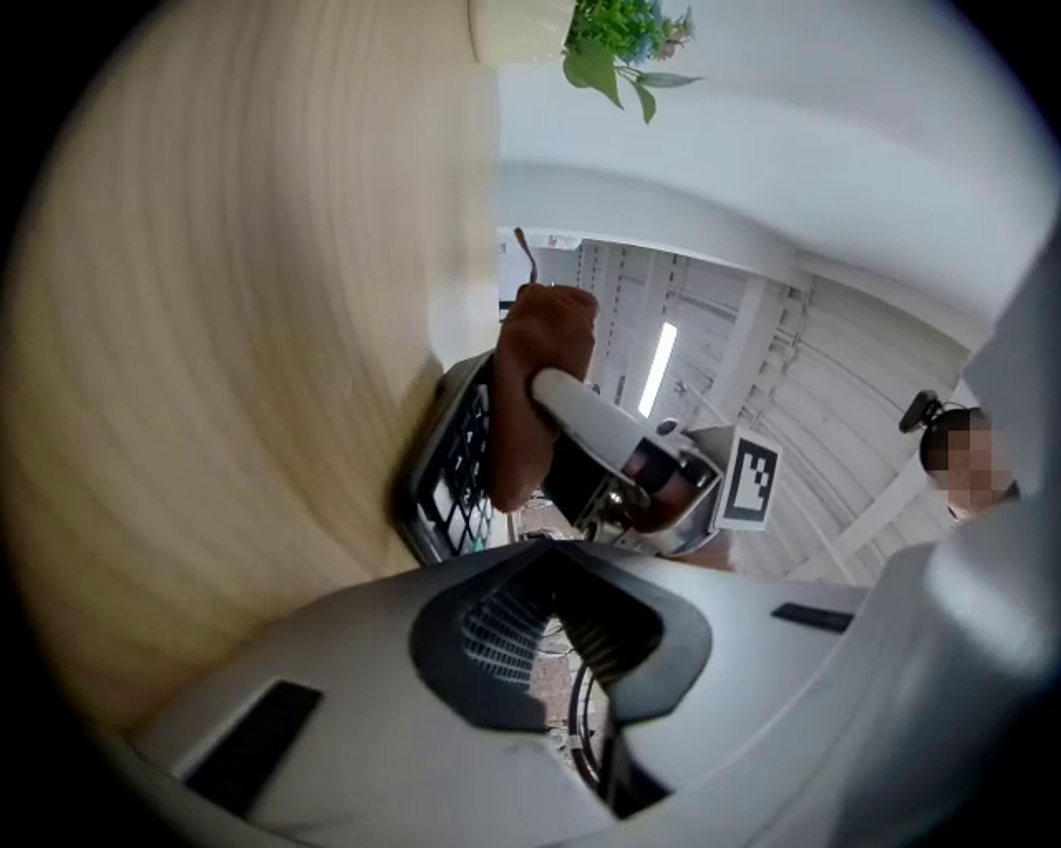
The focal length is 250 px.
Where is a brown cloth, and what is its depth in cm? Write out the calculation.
Pixel: (547, 332)
Edges: (501, 510), (561, 286)
Size in pixels = sqrt((561 - 501)^2 + (510 - 286)^2) = 232 px
Physical size ≈ 15.6 cm
Distance from the camera = focal length * physical size / size in pixels = 250 * 15.6 / 232 = 16.8 cm
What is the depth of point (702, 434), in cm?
16.4
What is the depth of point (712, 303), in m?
2.375
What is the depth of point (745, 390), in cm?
198.1
